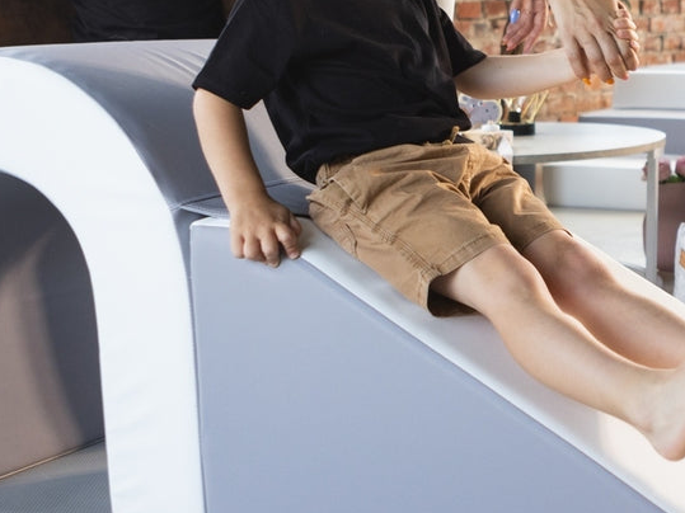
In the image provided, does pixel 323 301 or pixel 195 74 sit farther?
pixel 195 74

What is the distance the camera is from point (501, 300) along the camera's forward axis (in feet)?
4.96

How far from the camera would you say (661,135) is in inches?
128

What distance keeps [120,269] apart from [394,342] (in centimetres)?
44

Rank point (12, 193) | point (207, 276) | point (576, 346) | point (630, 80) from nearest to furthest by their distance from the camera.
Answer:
1. point (576, 346)
2. point (207, 276)
3. point (12, 193)
4. point (630, 80)

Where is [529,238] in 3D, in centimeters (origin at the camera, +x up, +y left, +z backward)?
(2, -24, -165)

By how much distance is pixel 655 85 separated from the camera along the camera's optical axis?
5.32 m

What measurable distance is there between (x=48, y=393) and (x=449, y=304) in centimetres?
93

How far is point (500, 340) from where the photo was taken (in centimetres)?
158

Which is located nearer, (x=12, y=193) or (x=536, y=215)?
(x=536, y=215)

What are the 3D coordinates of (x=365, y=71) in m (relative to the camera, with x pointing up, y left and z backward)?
(0.23, -0.03, -1.65)

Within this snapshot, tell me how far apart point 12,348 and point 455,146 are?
877 millimetres

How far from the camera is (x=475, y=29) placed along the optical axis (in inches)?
209

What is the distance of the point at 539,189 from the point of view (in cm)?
442

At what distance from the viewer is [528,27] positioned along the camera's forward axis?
7.07ft

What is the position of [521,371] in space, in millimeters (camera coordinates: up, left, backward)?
(-132, -208, -1527)

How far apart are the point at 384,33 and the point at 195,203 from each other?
1.11 feet

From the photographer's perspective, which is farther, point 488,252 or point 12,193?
point 12,193

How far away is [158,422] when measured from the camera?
1.84 m

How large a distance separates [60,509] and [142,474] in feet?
0.80

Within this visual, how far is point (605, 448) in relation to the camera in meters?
1.45

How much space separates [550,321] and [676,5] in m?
4.93

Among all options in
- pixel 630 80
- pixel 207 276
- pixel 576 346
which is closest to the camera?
pixel 576 346
